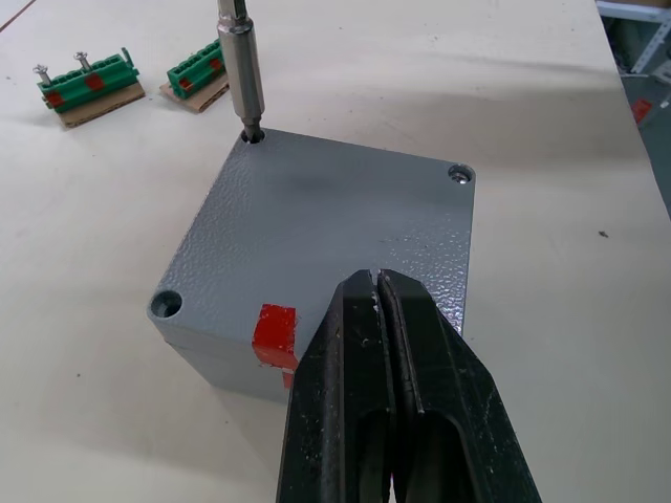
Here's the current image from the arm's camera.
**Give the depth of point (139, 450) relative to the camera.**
Estimated at 132 mm.

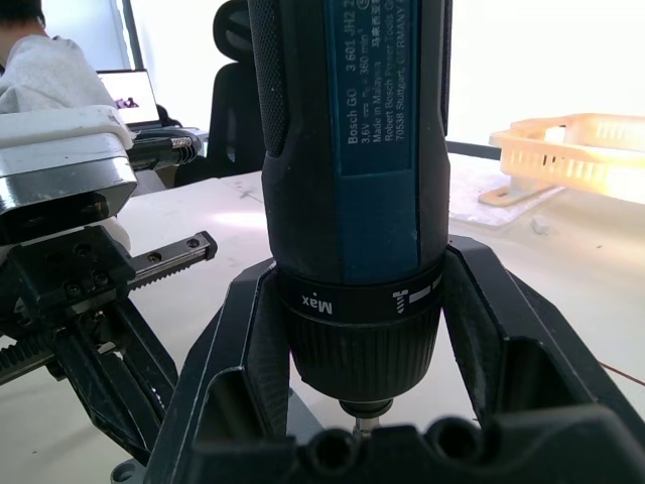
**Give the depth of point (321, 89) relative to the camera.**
Estimated at 62 mm.

